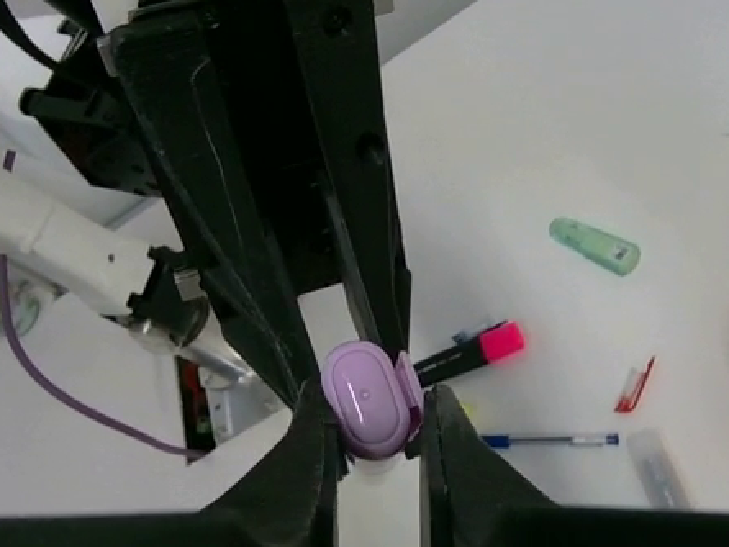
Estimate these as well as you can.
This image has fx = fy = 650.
Input: Which one is less deep in the scene, the point at [346, 379] or the point at [677, 248]?
Output: point at [346, 379]
Input: camera distance: the point at [528, 146] less than the point at [636, 274]? Yes or no?
Output: no
Input: camera to the point at [423, 297] distance pls
[centimeters] A rough figure will do. Digits only.
Output: 62
Input: From the camera, how far is the point at [225, 449] in centimeters? A rough figure will do. Digits only.
Output: 64
